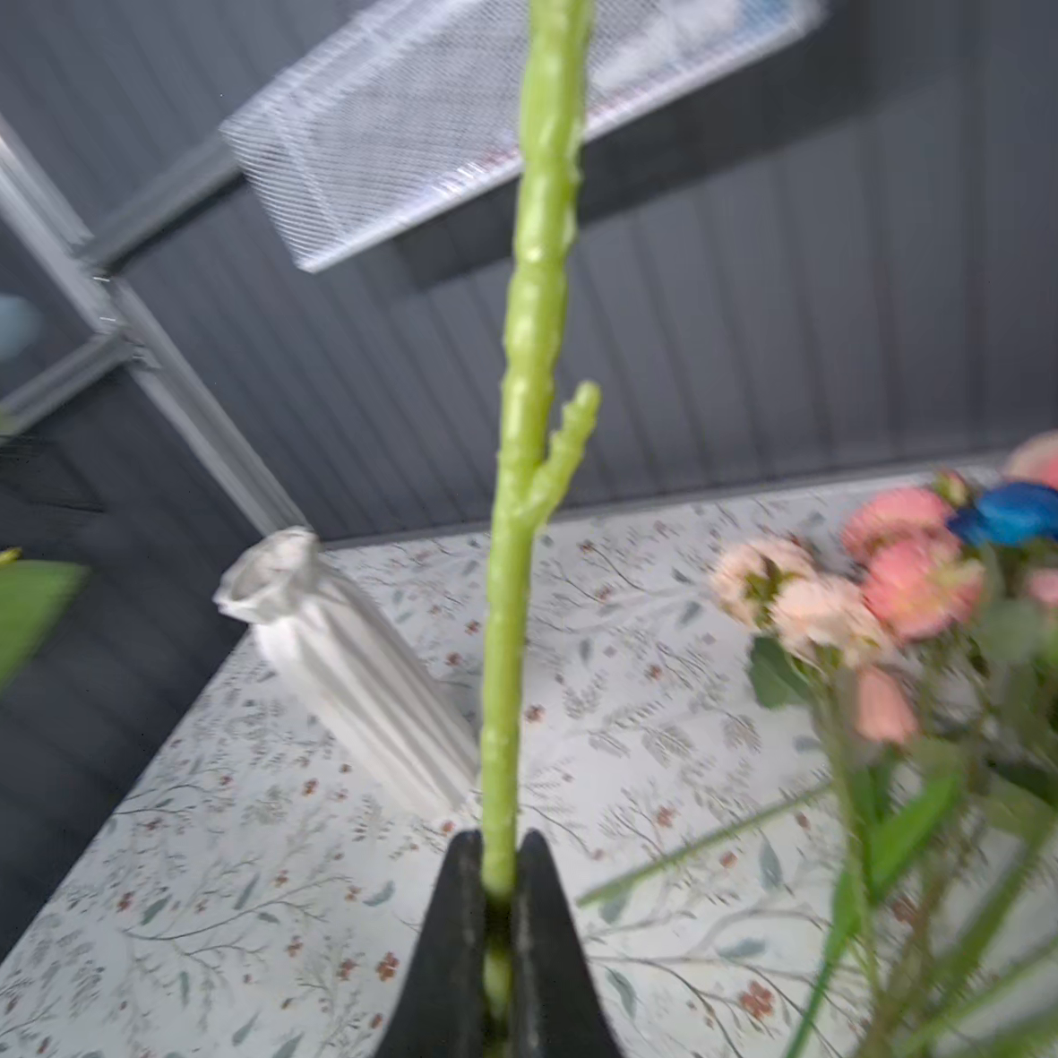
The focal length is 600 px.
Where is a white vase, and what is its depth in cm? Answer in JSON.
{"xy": [332, 647], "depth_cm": 39.5}
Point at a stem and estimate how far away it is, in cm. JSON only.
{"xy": [536, 476], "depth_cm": 5.9}
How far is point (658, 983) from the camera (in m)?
0.34
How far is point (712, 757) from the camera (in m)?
0.42
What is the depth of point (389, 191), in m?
0.44
